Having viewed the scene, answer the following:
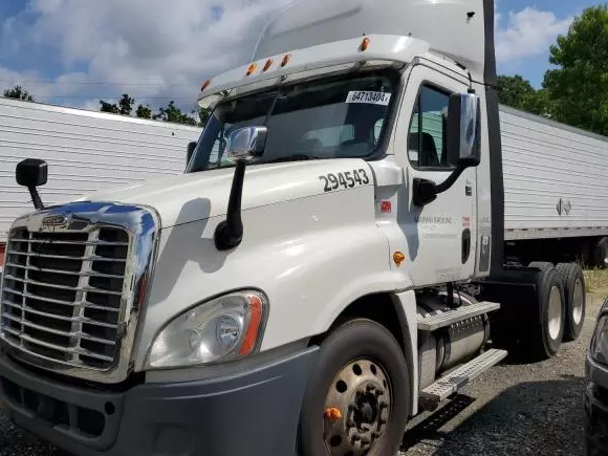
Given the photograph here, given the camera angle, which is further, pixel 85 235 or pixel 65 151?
pixel 65 151

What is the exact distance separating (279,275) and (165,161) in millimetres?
10338

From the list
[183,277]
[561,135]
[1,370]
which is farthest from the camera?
[561,135]

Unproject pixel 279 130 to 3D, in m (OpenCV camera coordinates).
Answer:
(-0.17, -0.68, 4.02)

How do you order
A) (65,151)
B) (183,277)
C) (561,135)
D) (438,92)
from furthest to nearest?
(561,135) → (65,151) → (438,92) → (183,277)

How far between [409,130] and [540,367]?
11.3ft

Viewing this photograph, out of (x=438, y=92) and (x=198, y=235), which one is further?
(x=438, y=92)

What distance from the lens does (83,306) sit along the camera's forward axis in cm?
261

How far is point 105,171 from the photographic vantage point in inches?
453

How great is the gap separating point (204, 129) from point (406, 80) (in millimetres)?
1716

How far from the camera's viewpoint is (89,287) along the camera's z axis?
8.51 ft

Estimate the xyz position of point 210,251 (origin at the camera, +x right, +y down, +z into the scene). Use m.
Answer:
(-0.44, 0.11, 2.67)

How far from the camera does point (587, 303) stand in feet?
33.0

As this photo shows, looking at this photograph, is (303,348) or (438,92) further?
(438,92)

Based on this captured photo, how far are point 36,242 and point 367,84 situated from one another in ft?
7.51

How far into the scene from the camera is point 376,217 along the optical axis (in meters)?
3.54

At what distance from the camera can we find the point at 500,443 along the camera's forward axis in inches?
156

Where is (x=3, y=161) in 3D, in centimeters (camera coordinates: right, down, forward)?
(-541, -119, 1026)

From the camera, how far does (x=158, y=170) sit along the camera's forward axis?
40.6 ft

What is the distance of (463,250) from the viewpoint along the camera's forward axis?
14.7ft

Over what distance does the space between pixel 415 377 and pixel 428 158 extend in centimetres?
153

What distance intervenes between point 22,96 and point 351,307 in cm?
3538

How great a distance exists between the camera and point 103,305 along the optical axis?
2.57 meters
